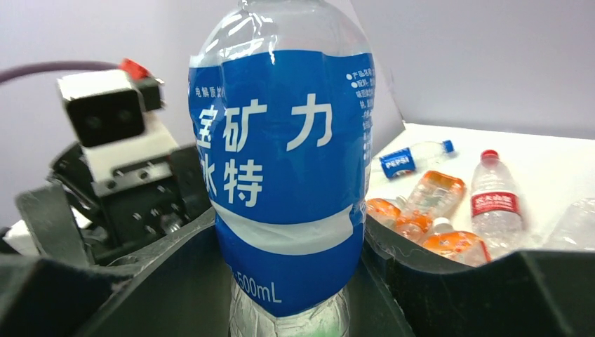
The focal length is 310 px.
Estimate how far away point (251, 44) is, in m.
0.074
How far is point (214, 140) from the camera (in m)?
0.081
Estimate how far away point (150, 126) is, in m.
0.215
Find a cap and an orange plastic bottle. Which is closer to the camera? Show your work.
Cap: pixel (447, 143), depth ≈ 71.5 cm
Orange plastic bottle: pixel (438, 191), depth ≈ 61.6 cm
Compare the depths: 61.6 < 71.5
Answer: orange plastic bottle
